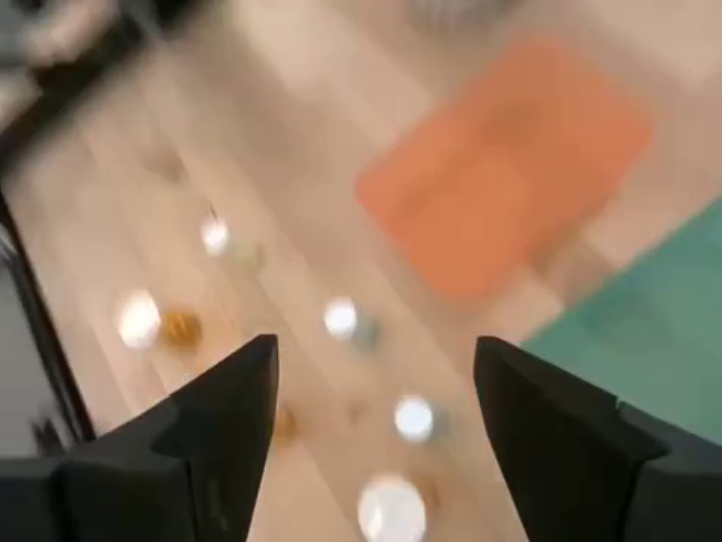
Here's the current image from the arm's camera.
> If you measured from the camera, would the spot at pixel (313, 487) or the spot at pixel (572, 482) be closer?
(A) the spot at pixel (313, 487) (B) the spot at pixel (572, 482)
(B)
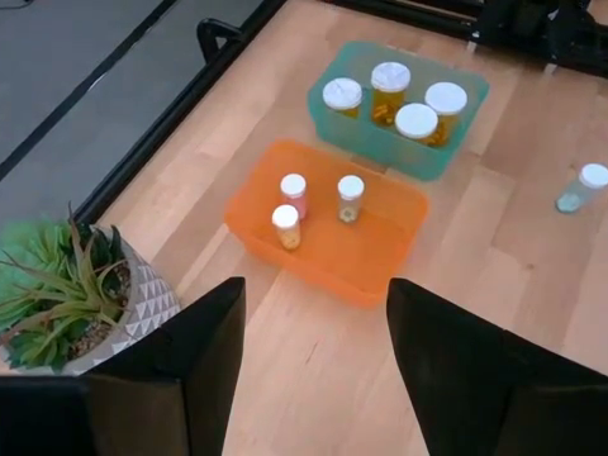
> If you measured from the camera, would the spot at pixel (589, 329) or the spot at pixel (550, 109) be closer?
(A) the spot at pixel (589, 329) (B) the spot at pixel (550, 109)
(A)
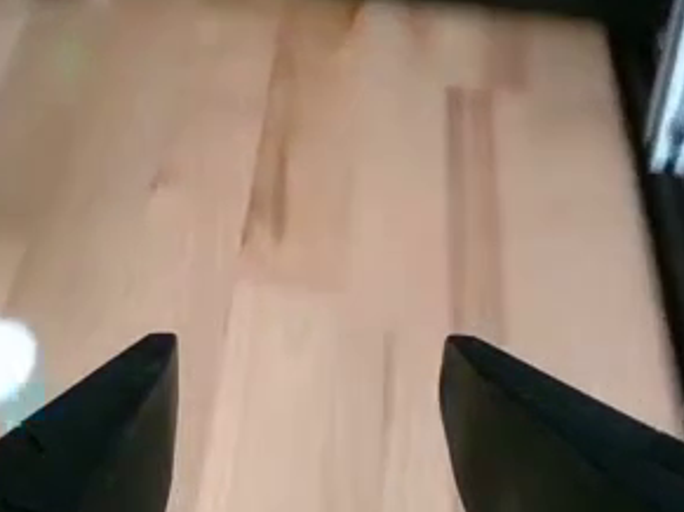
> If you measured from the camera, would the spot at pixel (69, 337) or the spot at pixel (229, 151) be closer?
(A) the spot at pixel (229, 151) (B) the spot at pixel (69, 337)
(B)
